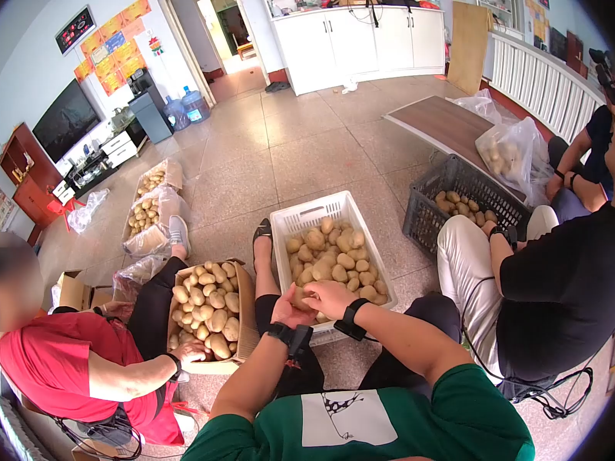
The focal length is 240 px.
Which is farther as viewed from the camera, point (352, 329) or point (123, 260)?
point (123, 260)

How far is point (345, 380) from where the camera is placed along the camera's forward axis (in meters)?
0.743

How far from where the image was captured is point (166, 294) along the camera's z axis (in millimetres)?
771

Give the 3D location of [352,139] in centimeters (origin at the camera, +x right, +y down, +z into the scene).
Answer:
(34.1, -67.1, 165.2)

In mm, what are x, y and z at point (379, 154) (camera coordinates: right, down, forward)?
(484, -503, 1474)

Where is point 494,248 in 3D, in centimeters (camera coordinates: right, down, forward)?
(51.4, 5.2, 49.6)

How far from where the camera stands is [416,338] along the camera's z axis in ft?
1.108

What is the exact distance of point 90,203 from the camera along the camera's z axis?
2119 millimetres

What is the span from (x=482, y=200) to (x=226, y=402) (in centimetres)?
120.5

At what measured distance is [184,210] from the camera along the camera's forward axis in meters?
1.427

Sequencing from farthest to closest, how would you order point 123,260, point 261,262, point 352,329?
point 123,260, point 261,262, point 352,329

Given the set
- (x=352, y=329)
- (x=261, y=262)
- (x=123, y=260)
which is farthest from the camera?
(x=123, y=260)

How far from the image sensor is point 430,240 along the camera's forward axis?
0.922 metres

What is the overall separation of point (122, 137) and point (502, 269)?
12.995ft

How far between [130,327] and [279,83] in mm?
3248

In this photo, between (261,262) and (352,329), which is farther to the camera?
(261,262)

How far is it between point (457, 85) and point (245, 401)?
3.814 metres

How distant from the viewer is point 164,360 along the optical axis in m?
0.522

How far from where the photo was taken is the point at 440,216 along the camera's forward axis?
2.573ft

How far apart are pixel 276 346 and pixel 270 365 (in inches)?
1.72

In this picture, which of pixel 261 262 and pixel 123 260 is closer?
pixel 261 262

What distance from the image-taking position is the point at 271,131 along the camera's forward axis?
78.94 inches

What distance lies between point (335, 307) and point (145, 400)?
628mm
